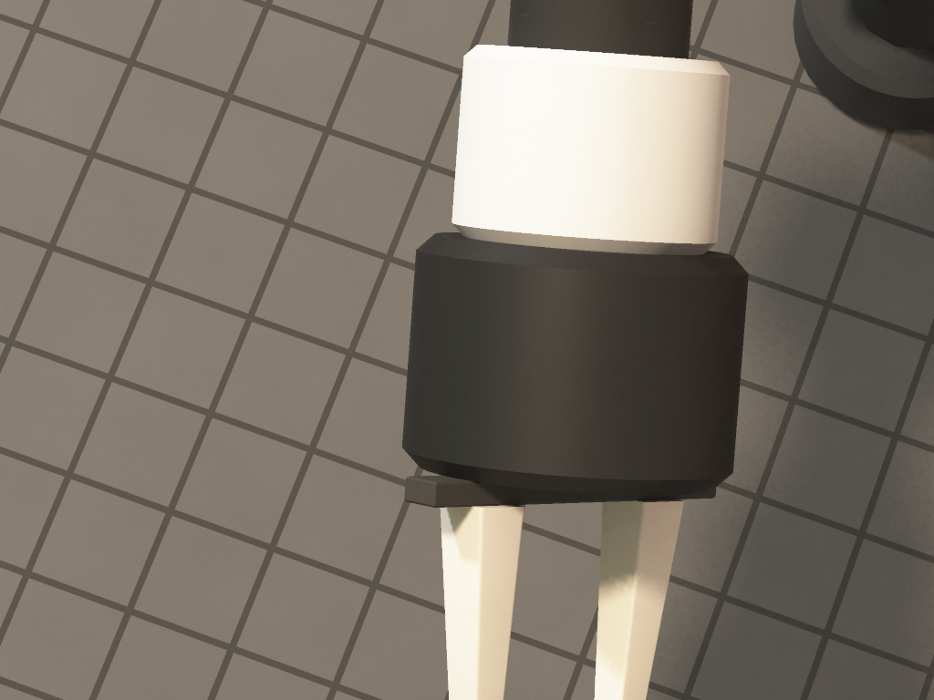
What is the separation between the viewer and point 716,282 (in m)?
0.849

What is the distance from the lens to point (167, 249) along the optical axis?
1186mm

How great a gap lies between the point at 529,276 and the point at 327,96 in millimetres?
377

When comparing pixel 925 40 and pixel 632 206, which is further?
pixel 925 40

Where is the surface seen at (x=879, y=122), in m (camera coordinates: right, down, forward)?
(0.134, -0.074, 1.193)

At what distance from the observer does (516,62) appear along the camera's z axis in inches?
33.27

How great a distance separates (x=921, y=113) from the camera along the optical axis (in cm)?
118.2

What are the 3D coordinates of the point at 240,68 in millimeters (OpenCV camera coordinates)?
(-74, -92, 1206)

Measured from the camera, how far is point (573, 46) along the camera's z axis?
0.850 metres

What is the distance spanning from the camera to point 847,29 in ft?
3.848

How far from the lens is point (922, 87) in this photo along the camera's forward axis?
116.8cm

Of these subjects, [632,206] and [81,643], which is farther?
[81,643]

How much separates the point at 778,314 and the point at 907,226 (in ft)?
0.171

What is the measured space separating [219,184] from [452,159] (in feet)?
0.250

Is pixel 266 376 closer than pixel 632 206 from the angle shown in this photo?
No

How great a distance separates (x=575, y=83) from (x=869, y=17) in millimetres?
344

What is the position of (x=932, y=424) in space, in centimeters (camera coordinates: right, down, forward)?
(14.8, 2.4, 116.8)

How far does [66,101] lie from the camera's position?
3.945ft

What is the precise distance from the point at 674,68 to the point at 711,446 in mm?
88

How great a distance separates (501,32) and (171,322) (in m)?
0.147

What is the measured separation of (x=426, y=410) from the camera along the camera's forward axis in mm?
857
